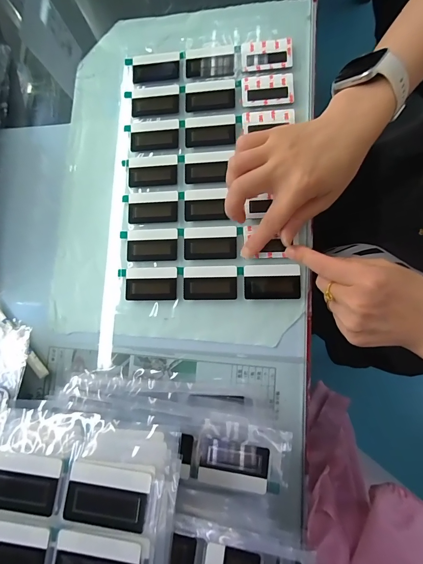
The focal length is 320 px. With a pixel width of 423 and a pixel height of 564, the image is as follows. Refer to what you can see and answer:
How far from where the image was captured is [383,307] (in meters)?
0.26

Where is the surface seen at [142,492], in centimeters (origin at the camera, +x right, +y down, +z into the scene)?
(-4.4, 13.4, 20.3)

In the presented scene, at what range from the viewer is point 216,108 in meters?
0.34

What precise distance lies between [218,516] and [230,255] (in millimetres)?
215

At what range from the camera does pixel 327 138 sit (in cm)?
27.3

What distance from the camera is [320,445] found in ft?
1.75

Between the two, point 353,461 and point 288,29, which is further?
point 353,461

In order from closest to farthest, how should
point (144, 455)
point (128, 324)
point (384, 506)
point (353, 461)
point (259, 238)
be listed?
point (144, 455) < point (259, 238) < point (128, 324) < point (384, 506) < point (353, 461)

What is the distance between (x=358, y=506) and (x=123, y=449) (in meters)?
0.42

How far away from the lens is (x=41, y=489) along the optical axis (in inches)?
8.29

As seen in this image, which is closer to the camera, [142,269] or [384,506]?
[142,269]

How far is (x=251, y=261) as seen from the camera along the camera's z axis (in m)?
0.32

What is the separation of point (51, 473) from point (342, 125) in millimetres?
347

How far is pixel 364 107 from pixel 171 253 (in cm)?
21.8

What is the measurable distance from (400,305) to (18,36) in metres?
1.35

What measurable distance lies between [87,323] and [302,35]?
1.280 ft

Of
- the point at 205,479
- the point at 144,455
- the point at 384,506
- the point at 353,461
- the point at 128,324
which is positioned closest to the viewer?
the point at 144,455

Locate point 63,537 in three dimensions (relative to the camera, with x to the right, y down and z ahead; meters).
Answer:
(-0.094, 0.163, 0.203)

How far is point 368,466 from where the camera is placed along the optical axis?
871 mm

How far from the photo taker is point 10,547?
204mm

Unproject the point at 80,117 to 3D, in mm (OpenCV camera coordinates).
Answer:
(-150, -188, 365)

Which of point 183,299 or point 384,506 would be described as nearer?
point 183,299

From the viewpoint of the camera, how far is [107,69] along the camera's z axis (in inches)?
14.67
